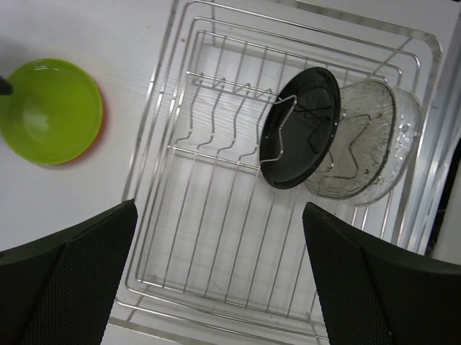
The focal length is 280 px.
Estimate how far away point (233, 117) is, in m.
0.419
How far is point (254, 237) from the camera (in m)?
0.418
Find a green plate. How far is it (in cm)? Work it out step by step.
Position in the image: (52, 114)
Endpoints: (51, 59), (51, 164)
Span in the image = 164 − 59 = 105 px
Physical span ≈ 15.2 cm
Depth = focal length × physical span / span in the image = 280 × 15.2 / 105 = 40.5 cm
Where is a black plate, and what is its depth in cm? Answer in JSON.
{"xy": [310, 129], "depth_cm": 31.3}
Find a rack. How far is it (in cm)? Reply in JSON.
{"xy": [220, 246], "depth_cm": 41.8}
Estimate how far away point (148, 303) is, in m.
0.418
